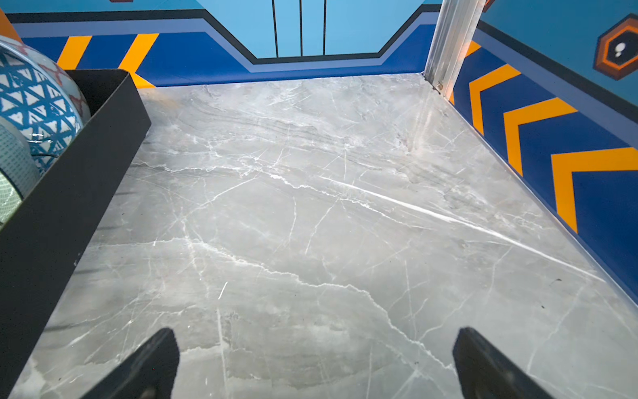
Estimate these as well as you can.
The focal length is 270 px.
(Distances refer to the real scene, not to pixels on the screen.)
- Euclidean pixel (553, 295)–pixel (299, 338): 181 millimetres.
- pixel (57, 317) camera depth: 176 millimetres.
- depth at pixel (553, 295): 195 millimetres.
